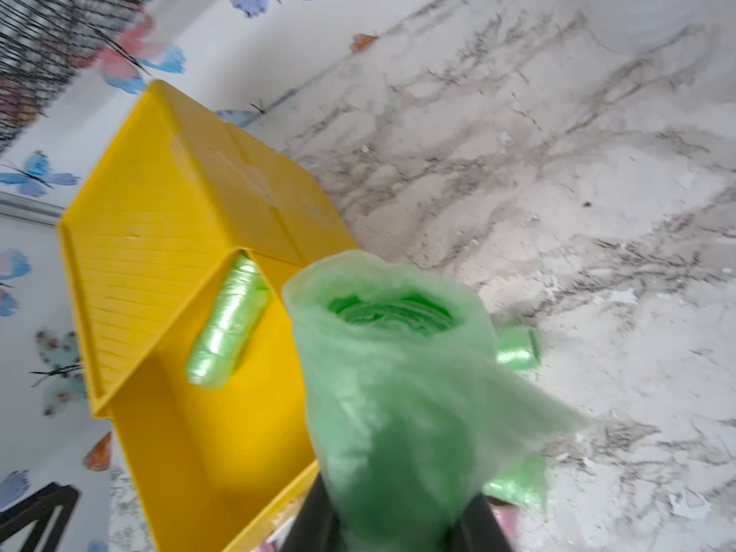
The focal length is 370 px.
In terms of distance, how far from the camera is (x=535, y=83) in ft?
1.251

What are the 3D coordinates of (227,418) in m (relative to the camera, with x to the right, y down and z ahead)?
(-0.117, 0.112, 0.319)

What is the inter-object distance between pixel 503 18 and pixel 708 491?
461mm

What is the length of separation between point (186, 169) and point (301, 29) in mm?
307

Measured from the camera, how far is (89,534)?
2.231 feet

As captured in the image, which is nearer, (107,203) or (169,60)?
(107,203)

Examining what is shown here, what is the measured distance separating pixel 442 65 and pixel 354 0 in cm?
13.5

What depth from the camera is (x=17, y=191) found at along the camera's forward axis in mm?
683

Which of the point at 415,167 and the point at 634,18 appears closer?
the point at 634,18

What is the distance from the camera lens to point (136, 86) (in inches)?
20.70

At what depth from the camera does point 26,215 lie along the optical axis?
0.711 m

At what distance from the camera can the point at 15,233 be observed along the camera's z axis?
2.291 ft

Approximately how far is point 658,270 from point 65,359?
92.3 centimetres

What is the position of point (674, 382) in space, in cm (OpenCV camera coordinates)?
(25.0, 8.0, 29.0)

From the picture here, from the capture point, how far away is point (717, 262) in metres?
0.285

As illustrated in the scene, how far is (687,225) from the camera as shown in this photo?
0.299m

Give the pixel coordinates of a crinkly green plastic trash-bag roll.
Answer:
(397, 373)

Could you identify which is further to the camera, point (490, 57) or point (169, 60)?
point (169, 60)
